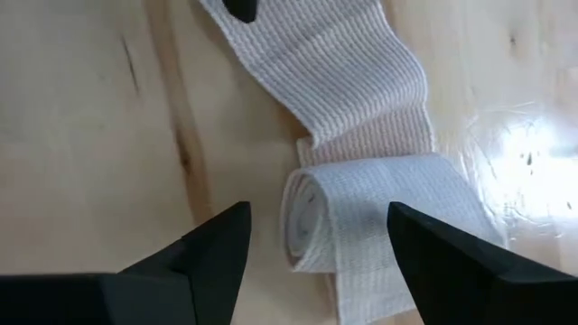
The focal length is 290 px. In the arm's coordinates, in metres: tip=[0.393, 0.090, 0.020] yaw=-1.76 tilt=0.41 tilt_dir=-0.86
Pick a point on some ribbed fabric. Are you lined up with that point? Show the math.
Ribbed fabric: at (340, 194)
Spot straight below the gripper: (322, 213)
Gap right in the image ≈ 0.007 m
Gap up in the image ≈ 0.007 m
Image right, in the arm's axes = (cos(yaw), sin(yaw)) = (cos(-1.76), sin(-1.76)) = (-0.188, -0.982)
Image up, in the arm's axes = (-sin(yaw), cos(yaw)) = (0.982, -0.188)
Move = gap right × image right + gap up × image up = 0.007 × (-0.188, -0.982) + 0.007 × (0.982, -0.188) = (0.006, -0.008) m
Goal = tip + move = (0.393, 0.090) + (0.006, -0.008) = (0.399, 0.082) m
Length of the move = √(0.006² + (-0.008)²) = 0.010 m
Lined up (within 0.02 m)? 0.010 < 0.02, so yes
